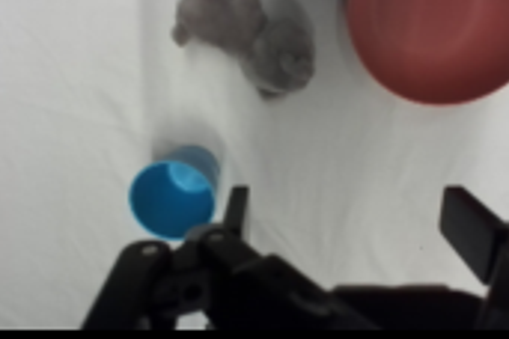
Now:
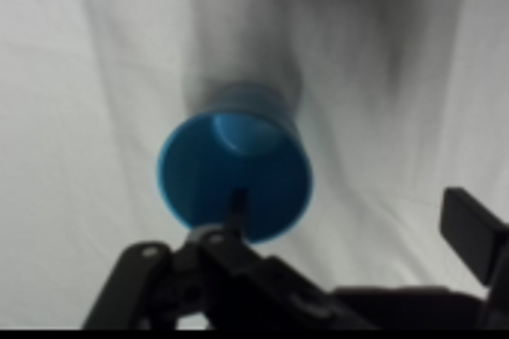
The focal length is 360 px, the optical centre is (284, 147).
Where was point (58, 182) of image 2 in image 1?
[57, 200]
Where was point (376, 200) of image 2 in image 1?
[272, 228]
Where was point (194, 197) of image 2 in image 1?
[150, 212]
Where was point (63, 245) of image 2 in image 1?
[51, 247]
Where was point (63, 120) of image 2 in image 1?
[71, 159]
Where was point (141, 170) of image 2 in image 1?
[117, 196]
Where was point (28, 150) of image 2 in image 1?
[42, 176]
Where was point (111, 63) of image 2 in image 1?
[109, 127]
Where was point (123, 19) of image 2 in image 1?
[121, 102]
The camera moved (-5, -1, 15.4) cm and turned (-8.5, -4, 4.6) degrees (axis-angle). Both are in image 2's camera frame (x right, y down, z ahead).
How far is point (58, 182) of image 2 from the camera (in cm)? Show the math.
Same point in image 1: (57, 200)
Lens distortion: small
Corrected for the turn = (57, 200) rotated by (8.5, 4, -4.6) degrees = (96, 161)
Disparity in x = 96 - 58 = 38 px
Pixels from centre = 96 - 284 = -188 px
Depth = (focal length * move right - pixels from centre * move ahead) / disparity = (360 * (-5) - (-188) * 15.4) / 38 = (-1800 - (-2895.2)) / 38 = 1095.2 / 38 = 28.8 cm
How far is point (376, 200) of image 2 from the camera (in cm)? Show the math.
Same point in image 1: (272, 228)
Lens distortion: small
Corrected for the turn = (272, 228) rotated by (8.5, 4, -4.6) degrees = (301, 173)
Disparity in x = 301 - 376 = -75 px
Pixels from centre = 301 - 284 = 17 px
Depth = (focal length * move right - pixels from centre * move ahead) / disparity = (360 * (-5) - 17 * 15.4) / (-75) = (-1800 - 261.8) / (-75) = -2061.8 / (-75) = 27.5 cm
